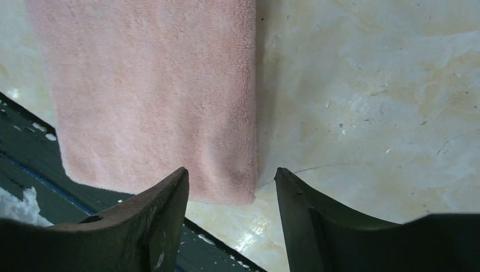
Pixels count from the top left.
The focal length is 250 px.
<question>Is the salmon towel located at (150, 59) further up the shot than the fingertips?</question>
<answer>Yes.</answer>
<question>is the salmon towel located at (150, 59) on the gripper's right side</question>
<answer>No</answer>
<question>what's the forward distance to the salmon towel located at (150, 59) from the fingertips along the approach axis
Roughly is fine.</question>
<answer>The salmon towel located at (150, 59): 0.07 meters.</answer>
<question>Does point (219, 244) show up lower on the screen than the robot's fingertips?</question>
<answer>Yes.</answer>
